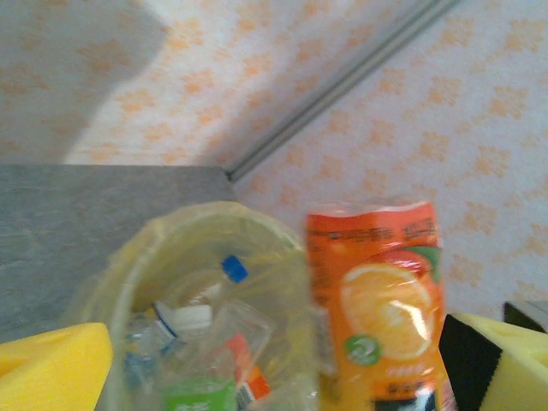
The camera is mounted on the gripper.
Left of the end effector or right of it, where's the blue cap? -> Aligning the TCP with the blue cap requires a shift to the left.
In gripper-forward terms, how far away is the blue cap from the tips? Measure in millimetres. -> The gripper's remaining advance to be level with the blue cap is 228 millimetres.
